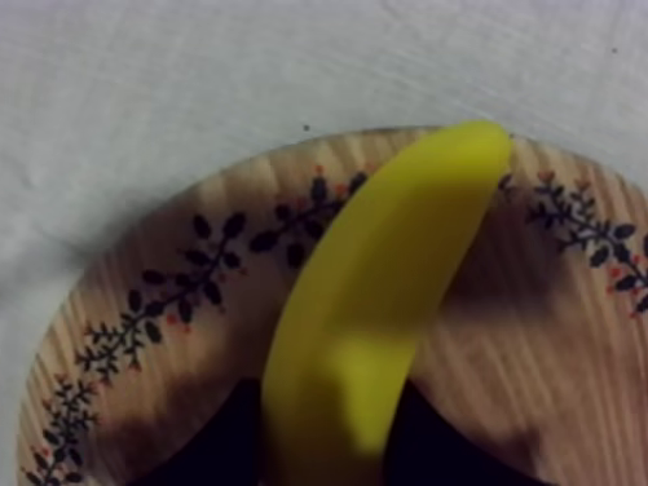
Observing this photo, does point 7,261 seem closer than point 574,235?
No

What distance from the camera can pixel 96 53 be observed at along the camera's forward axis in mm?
169

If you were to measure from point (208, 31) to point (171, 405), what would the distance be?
0.134 m

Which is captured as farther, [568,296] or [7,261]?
[7,261]

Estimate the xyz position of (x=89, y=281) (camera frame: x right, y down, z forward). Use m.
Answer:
(-0.082, 0.013, 0.163)

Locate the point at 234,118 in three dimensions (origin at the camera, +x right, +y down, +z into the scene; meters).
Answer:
(-0.030, -0.043, 0.166)

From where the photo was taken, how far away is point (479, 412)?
16.0cm

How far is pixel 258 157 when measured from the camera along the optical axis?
0.155m

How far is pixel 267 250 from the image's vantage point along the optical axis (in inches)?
6.15

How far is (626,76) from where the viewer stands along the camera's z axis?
0.499 ft

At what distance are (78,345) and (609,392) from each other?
0.192m

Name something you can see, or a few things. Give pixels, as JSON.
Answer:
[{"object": "banana", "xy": [375, 299]}]

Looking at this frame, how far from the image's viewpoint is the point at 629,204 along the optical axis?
0.461 feet

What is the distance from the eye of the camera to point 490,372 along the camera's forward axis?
15.7cm

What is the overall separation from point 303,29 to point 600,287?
0.133 metres

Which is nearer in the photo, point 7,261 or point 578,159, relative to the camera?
point 578,159

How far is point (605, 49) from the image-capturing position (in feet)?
0.499

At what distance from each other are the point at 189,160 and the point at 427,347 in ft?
0.335
